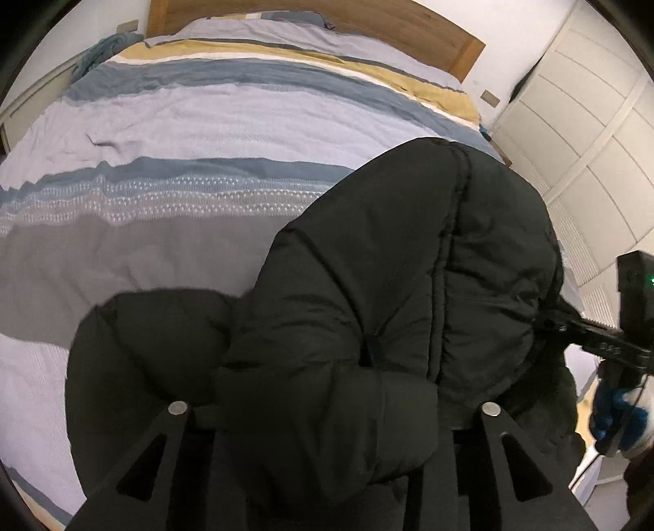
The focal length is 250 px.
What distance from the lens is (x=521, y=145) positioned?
1146mm

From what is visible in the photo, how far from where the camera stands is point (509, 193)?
0.143 m

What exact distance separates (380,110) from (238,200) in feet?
1.665

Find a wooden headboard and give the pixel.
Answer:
(408,32)

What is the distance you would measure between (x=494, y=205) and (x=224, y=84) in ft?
1.927

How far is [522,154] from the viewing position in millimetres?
1153

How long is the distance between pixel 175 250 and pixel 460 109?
125.2 cm

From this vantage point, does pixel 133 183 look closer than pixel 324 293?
No

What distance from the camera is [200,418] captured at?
2.50 inches

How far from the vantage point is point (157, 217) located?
0.713 ft

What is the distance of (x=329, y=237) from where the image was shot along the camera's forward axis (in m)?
0.133

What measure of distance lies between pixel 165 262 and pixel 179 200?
0.267 ft

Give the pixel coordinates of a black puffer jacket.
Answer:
(401, 286)

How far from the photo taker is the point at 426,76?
834 millimetres

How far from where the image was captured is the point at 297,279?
121 mm

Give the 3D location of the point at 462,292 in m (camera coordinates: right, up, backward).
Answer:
(0.088, -0.010, -0.152)

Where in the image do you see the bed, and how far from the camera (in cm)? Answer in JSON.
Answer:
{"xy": [184, 122], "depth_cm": 30.4}

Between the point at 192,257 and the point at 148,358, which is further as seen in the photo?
the point at 192,257

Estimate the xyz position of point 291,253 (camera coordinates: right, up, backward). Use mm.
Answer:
(-21, 13, -131)

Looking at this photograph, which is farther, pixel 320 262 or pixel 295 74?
pixel 295 74
